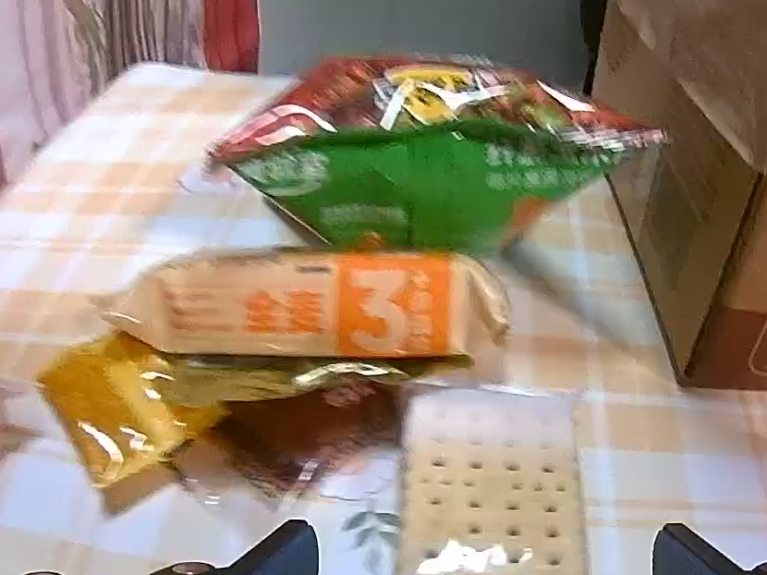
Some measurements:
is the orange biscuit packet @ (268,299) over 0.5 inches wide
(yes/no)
Yes.
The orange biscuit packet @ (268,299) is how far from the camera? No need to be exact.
7 inches.
